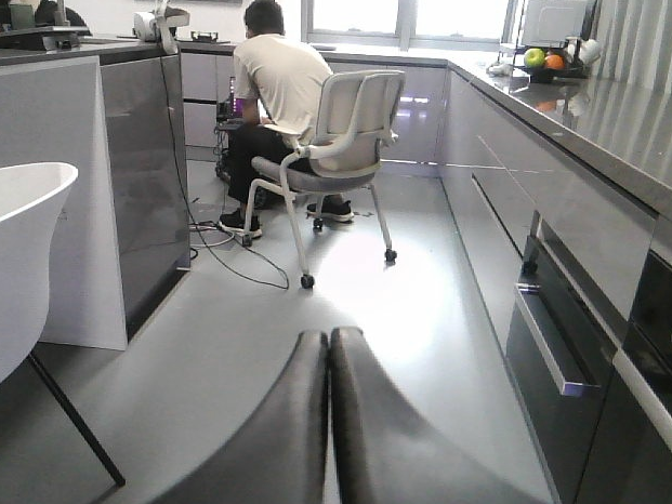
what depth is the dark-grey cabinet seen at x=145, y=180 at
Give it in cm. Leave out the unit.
175

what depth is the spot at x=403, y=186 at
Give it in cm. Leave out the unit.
364

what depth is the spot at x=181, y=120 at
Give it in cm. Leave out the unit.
200

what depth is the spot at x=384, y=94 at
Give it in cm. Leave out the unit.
208

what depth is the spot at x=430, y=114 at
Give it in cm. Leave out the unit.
372

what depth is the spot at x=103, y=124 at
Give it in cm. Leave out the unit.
144

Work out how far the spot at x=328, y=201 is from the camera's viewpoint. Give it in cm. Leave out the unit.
293

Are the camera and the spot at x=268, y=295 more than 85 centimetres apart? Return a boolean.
True

